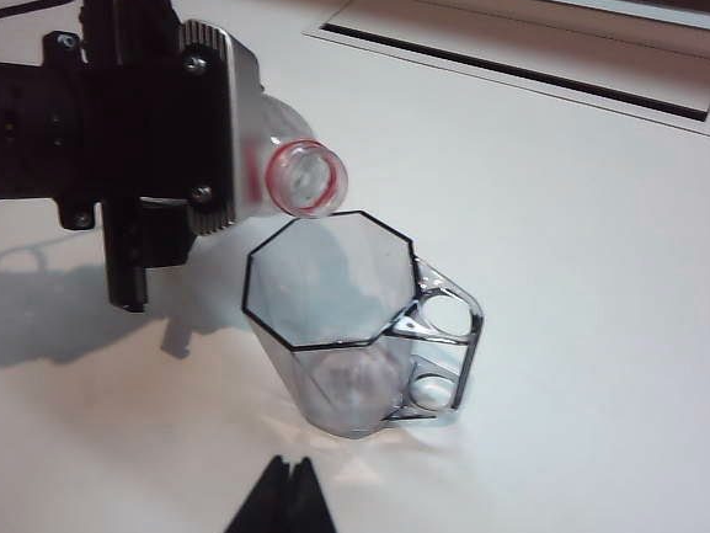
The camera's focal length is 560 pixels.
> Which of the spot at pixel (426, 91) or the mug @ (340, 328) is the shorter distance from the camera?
mug @ (340, 328)
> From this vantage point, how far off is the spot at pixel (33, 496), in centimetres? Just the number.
29.7
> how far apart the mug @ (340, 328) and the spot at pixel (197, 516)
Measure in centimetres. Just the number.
12.2
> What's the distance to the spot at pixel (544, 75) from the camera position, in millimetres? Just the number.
507
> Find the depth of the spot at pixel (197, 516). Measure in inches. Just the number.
11.2
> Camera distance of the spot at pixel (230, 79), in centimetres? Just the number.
20.3
